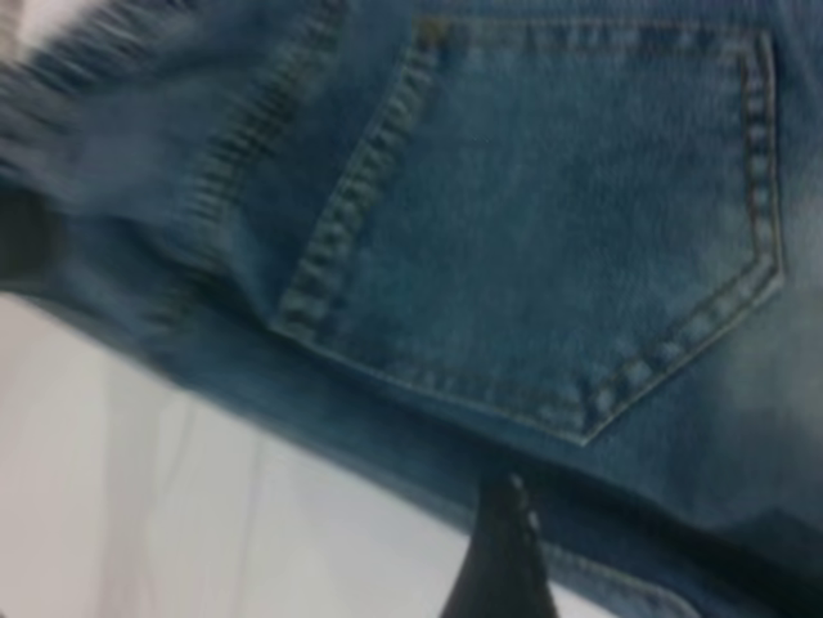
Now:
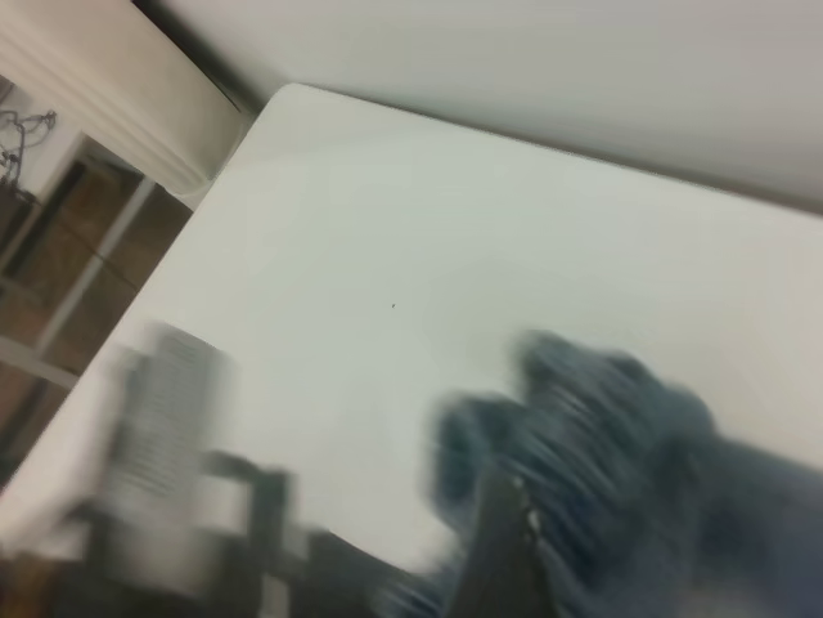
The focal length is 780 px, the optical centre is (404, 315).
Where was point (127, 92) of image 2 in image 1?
out of view
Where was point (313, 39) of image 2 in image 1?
out of view
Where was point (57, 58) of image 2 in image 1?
out of view
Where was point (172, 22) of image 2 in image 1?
out of view
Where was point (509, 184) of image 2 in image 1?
out of view
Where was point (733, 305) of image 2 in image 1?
out of view
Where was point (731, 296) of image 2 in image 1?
out of view
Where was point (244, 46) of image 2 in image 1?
out of view
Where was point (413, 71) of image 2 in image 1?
out of view
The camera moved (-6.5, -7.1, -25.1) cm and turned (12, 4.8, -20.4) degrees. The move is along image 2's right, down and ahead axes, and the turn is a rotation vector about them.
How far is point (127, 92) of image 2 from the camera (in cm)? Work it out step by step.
In image 1: out of view, so can't triangulate
Depth by eye ≈ 82.3 cm
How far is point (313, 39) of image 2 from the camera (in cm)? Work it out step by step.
In image 1: out of view, so can't triangulate
Depth by eye ≈ 72.5 cm
